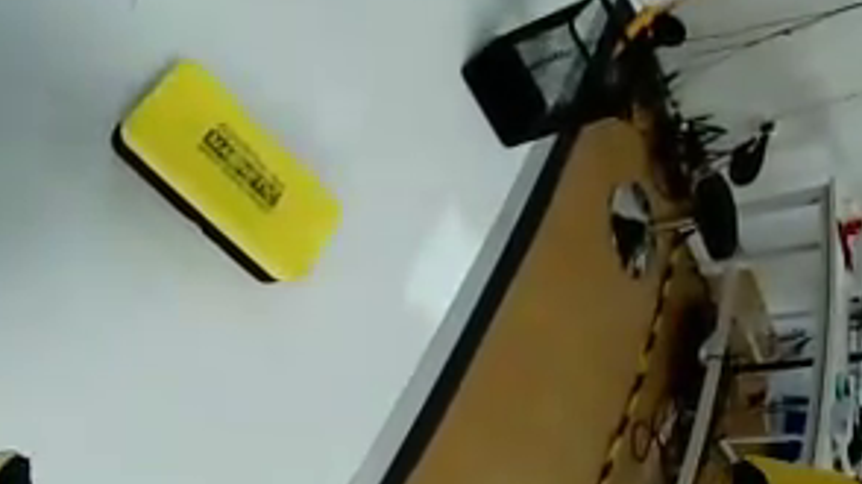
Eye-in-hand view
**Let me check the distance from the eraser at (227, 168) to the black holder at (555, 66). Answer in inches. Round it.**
9 inches.

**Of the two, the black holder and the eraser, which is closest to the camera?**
The eraser.

